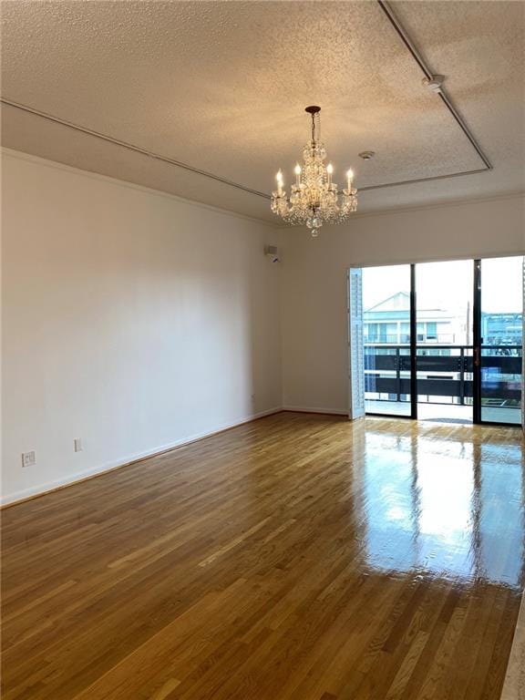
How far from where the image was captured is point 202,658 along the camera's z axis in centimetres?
220

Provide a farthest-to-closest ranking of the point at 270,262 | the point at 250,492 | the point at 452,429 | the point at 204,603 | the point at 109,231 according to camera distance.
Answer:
the point at 270,262, the point at 452,429, the point at 109,231, the point at 250,492, the point at 204,603

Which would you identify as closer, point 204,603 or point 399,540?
point 204,603

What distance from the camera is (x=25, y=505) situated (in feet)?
13.6

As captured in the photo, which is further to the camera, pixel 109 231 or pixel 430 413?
pixel 430 413

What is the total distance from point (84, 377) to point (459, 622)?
3749 mm

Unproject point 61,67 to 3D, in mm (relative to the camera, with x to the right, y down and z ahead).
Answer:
(-1153, -1619, 2859)

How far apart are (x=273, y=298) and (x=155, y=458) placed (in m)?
3.47

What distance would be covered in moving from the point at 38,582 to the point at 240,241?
206 inches

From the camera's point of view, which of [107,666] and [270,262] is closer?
[107,666]

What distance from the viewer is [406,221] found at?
702cm

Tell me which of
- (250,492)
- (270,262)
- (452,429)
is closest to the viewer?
(250,492)

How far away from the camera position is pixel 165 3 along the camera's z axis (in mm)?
2311

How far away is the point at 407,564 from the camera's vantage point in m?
3.00

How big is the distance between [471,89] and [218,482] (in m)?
3.69

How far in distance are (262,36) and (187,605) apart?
118 inches

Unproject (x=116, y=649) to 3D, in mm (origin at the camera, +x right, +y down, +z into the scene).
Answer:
(-669, 1368, 2277)

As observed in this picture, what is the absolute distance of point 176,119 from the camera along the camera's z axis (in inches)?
144

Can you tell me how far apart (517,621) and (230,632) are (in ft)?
4.55

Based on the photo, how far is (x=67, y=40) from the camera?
2.59 m

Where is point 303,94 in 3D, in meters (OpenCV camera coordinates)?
(0.27, -1.66, 3.24)

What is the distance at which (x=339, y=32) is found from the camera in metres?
2.57

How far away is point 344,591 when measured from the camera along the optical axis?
2.73 m
